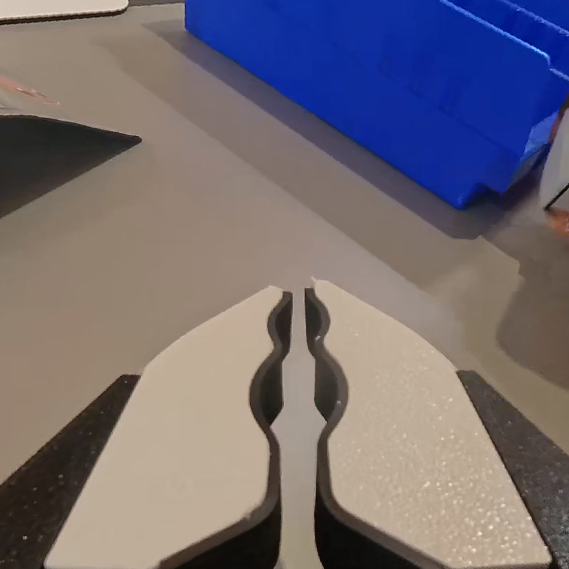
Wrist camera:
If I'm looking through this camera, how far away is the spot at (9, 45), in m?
0.345
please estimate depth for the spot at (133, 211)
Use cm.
26.2
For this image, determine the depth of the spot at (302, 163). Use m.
0.335
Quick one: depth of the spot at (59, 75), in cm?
33.6
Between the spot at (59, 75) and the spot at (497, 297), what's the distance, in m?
0.293
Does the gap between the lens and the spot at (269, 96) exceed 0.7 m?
no
